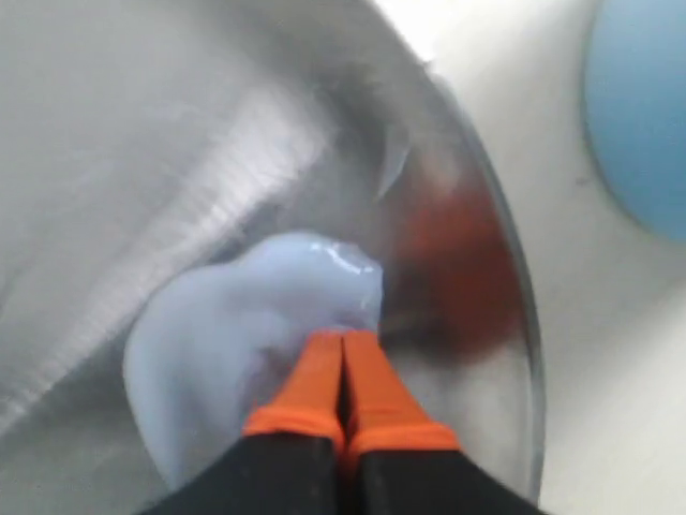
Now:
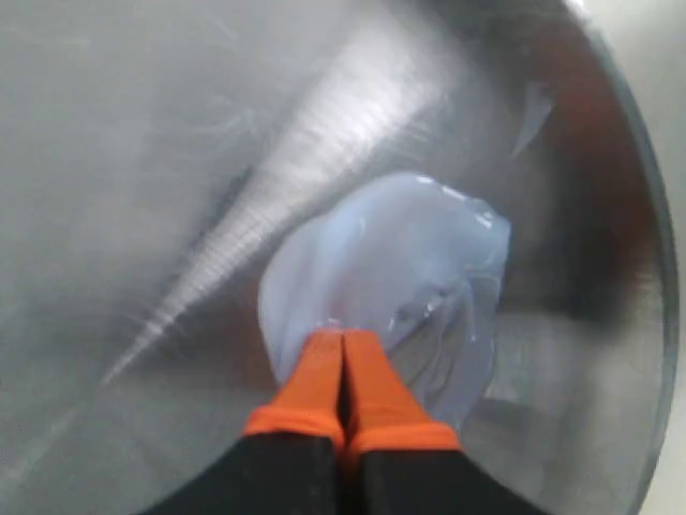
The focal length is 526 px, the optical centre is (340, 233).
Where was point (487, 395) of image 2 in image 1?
hidden
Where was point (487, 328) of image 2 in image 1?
hidden
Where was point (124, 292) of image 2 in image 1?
out of view
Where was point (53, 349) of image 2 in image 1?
out of view
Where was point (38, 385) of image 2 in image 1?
out of view
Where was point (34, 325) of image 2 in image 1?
out of view
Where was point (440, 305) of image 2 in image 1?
hidden
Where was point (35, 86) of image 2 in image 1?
out of view
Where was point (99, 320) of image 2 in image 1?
out of view
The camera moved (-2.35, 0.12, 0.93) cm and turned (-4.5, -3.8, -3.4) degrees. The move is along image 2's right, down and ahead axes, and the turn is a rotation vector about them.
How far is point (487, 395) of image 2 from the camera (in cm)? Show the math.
In image 1: hidden, so can't triangulate
Depth: about 13.0 cm
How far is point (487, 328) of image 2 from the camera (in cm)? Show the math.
In image 1: hidden, so can't triangulate
Depth: about 12.9 cm
